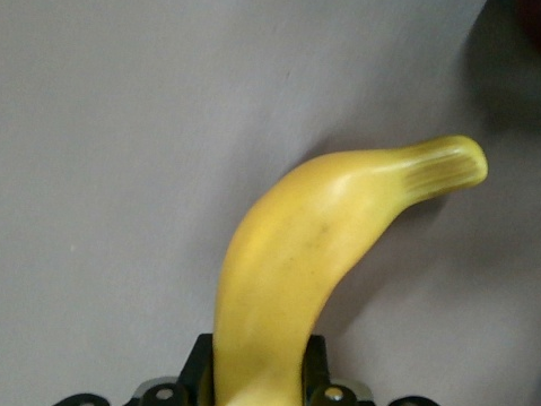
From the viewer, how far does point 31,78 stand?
19.3 centimetres

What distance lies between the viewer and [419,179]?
130 mm

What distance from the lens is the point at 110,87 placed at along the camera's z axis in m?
0.18

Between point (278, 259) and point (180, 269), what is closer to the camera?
point (278, 259)

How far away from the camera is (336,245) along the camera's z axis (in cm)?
13.0

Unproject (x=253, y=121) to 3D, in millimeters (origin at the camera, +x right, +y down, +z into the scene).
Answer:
(-6, -31, 171)

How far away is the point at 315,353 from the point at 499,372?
8.1cm

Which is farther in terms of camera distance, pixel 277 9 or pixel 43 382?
pixel 43 382

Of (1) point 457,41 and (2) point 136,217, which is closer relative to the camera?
(1) point 457,41

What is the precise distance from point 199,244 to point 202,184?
26 millimetres

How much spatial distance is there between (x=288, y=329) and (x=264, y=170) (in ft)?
0.21

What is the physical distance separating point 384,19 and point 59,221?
16.3 centimetres

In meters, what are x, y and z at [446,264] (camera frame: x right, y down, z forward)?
(0.067, 0.023, 0.163)

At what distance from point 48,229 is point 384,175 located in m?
0.16

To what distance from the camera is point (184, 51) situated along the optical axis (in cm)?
17.2

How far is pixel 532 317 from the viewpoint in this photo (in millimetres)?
159

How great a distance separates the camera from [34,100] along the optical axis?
19.4 cm

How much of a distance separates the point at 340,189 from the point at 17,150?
15.5 cm

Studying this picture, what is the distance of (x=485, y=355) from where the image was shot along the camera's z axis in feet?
0.55

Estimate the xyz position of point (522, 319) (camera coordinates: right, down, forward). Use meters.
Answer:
(0.095, 0.044, 0.160)

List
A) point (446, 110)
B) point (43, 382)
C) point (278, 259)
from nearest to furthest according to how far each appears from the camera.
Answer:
point (278, 259) → point (446, 110) → point (43, 382)

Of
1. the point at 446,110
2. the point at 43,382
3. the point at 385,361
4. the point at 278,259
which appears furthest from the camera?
the point at 43,382

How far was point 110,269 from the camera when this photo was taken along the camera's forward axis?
0.20 metres
